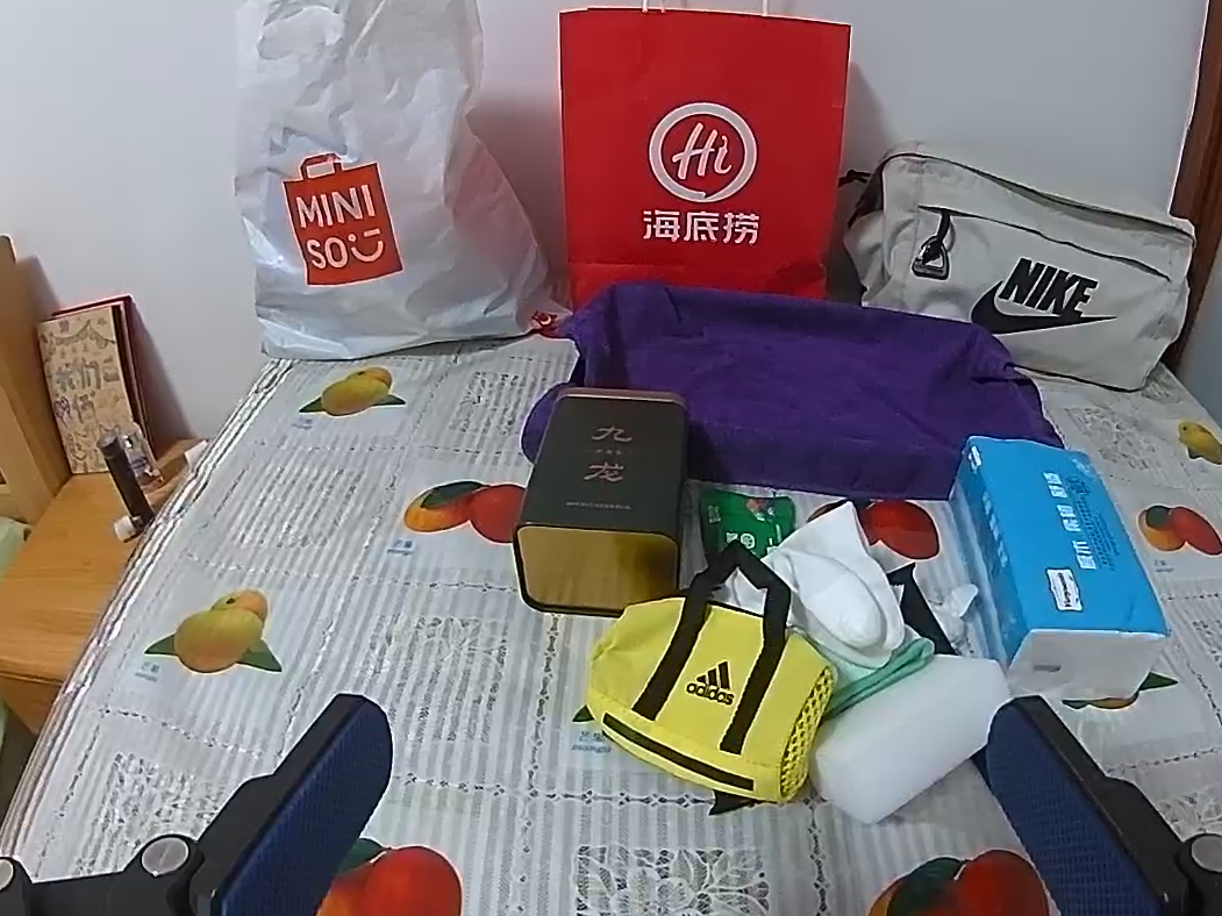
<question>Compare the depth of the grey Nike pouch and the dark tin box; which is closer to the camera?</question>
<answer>dark tin box</answer>
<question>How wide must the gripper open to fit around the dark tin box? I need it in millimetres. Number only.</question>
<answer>79</answer>
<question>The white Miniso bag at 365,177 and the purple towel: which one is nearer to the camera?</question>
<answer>white Miniso bag</answer>
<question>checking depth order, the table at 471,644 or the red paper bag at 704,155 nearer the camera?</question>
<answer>table</answer>
